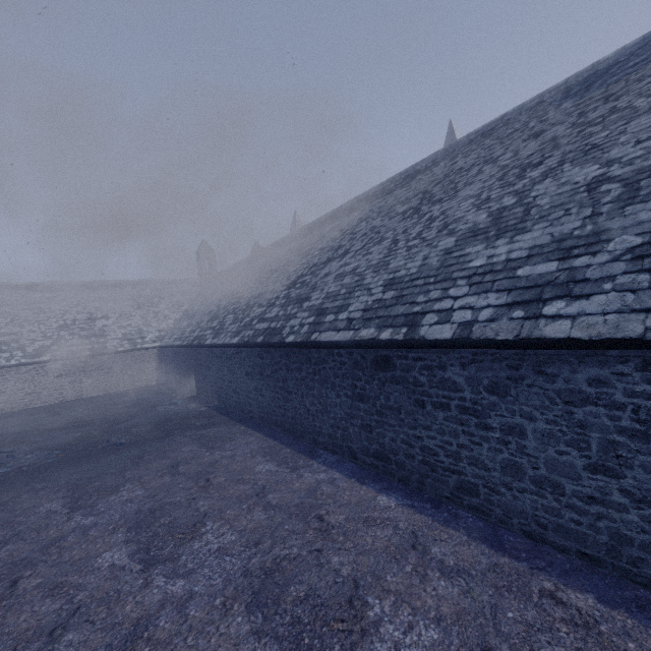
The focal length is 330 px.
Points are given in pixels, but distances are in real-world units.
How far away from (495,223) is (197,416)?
12.7m

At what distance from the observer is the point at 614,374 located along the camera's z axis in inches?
143

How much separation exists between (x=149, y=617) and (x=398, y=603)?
3071 mm

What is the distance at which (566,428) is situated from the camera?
4.08m

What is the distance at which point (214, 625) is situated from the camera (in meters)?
3.83

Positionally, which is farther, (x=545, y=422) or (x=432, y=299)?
(x=432, y=299)

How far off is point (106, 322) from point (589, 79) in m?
29.7

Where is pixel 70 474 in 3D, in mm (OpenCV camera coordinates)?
(-7003, 4095, 8945)

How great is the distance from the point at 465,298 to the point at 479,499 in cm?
322

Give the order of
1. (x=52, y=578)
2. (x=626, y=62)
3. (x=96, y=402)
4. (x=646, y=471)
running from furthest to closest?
(x=96, y=402)
(x=626, y=62)
(x=52, y=578)
(x=646, y=471)

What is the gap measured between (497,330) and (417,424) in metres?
2.36

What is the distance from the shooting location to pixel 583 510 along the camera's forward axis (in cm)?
402

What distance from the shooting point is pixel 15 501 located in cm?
766

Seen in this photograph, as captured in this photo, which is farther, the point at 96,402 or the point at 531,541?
the point at 96,402

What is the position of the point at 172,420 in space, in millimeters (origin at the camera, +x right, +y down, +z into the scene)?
(-6316, 3924, 13430)

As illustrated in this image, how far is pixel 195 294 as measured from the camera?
31.5m

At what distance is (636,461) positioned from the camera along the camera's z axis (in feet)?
11.7

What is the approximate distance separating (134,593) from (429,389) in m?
5.25

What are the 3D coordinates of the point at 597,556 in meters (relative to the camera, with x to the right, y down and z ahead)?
(3.31, 2.81, 3.96)

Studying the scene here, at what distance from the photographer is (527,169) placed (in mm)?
6910

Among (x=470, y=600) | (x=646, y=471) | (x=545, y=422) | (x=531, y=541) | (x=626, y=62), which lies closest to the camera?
(x=646, y=471)

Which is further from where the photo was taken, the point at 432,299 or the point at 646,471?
the point at 432,299

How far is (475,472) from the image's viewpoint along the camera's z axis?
5.13m
